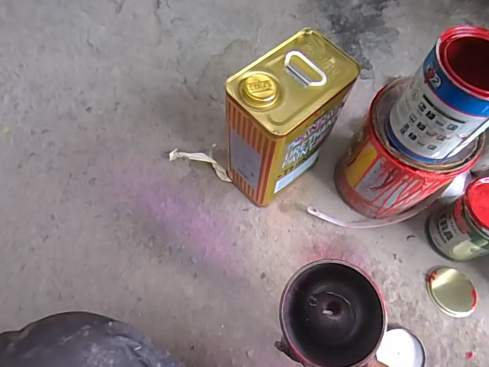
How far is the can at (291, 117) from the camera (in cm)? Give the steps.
Edges: (228, 177), (349, 56)
True size ≈ 27.5 cm
Size in the image = √((349 - 228)² + (177 - 56)²) = 171 px
Focal length ≈ 340 px
Distance from the camera = focal length × true size / size in the image = 340 × 27.5 / 171 = 54.7 cm
